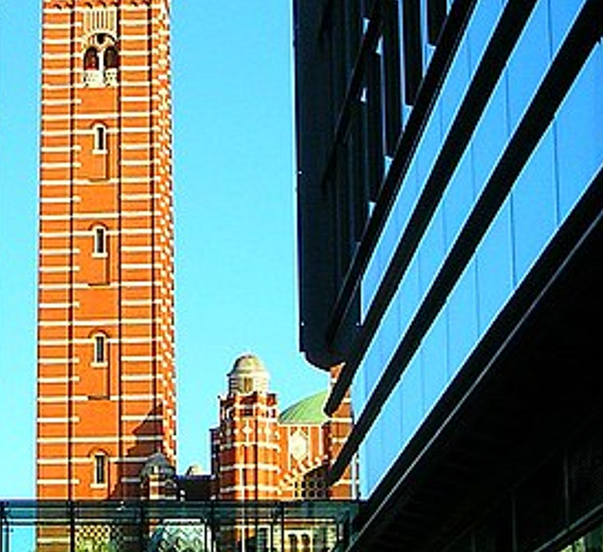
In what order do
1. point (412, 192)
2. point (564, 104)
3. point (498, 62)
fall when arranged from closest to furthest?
point (564, 104) < point (498, 62) < point (412, 192)

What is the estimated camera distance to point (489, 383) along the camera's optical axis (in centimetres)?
2088

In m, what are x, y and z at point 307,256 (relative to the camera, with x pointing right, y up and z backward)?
(0.12, 0.43, -46.58)

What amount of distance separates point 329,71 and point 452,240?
1847 centimetres

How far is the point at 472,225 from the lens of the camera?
24.7 m

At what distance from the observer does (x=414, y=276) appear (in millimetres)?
30788

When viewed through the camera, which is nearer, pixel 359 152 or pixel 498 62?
pixel 498 62

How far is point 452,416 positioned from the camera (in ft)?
76.3

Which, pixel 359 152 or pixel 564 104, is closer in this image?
pixel 564 104

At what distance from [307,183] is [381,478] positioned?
12679 mm

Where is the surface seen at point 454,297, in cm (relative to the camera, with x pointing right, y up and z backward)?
(187, -27, -2654)

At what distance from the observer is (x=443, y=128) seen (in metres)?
27.2

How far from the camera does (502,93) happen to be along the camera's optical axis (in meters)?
22.6

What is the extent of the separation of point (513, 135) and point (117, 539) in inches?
1051

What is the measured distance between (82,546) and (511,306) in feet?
91.1

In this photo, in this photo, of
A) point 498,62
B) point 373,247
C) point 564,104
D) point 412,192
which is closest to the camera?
point 564,104

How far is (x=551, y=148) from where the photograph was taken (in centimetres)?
1982

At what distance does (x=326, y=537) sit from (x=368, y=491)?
22.9ft

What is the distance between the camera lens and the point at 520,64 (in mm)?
21544

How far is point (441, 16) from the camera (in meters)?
27.0

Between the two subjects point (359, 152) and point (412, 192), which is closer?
point (412, 192)

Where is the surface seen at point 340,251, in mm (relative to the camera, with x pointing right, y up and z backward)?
(766, 482, -43233)

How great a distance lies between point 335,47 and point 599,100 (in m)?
25.0
